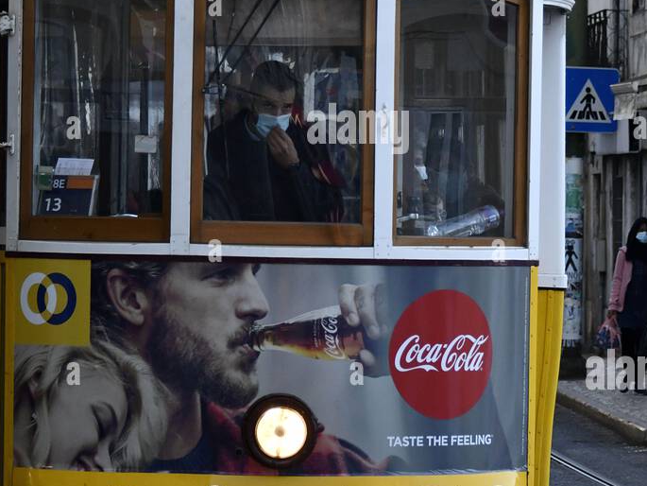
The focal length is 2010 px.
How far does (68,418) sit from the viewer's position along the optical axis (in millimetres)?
7085

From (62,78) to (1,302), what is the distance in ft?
2.80

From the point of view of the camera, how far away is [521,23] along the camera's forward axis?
290 inches

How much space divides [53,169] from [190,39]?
0.70 metres

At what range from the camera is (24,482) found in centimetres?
718

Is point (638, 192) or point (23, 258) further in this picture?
point (638, 192)

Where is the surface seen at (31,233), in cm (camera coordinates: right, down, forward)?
(-104, -4, 721)

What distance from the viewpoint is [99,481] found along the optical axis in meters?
7.02

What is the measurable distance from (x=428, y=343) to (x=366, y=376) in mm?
258

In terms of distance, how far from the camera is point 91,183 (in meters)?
7.14

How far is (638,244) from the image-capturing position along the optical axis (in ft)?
66.6

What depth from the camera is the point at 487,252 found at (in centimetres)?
723

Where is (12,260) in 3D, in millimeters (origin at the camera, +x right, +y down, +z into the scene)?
(-1111, 62, 7234)

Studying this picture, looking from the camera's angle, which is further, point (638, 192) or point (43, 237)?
point (638, 192)

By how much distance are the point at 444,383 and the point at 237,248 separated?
88cm

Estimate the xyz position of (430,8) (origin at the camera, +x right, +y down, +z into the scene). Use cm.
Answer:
(38, -84, 717)

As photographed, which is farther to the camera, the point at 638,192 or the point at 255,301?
the point at 638,192

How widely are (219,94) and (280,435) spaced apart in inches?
47.2

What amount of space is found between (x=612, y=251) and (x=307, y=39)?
20417 millimetres

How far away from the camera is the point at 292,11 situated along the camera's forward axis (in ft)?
23.1

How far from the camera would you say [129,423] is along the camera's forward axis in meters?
7.00
